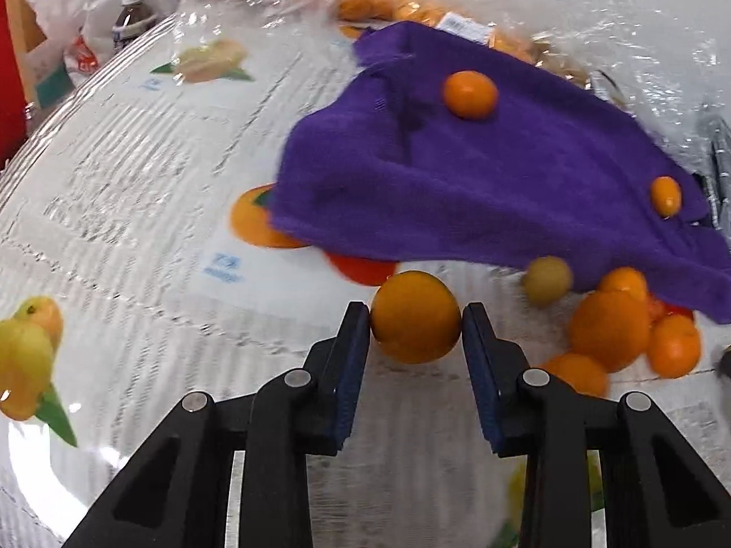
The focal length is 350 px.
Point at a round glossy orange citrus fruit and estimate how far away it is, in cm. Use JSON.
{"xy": [415, 317], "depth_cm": 10.9}
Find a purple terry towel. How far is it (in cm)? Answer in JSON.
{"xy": [381, 174], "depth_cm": 14.4}
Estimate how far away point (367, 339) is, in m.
0.107
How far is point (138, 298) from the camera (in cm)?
10.9
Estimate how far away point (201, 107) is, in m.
0.185
